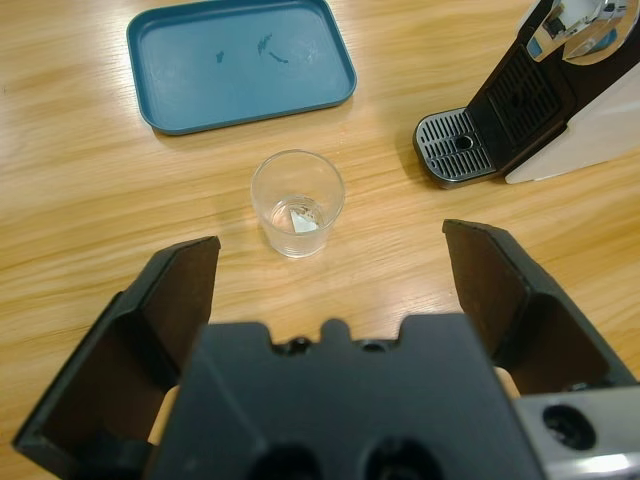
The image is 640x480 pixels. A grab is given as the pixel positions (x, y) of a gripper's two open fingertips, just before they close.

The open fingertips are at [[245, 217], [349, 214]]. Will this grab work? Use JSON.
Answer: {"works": true}

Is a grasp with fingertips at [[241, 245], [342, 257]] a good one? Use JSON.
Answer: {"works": false, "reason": "slips"}

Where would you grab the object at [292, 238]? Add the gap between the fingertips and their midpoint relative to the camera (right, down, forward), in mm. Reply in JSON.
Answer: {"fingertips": [[248, 191], [347, 219]], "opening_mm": 87, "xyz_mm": [-24, -46, 254]}

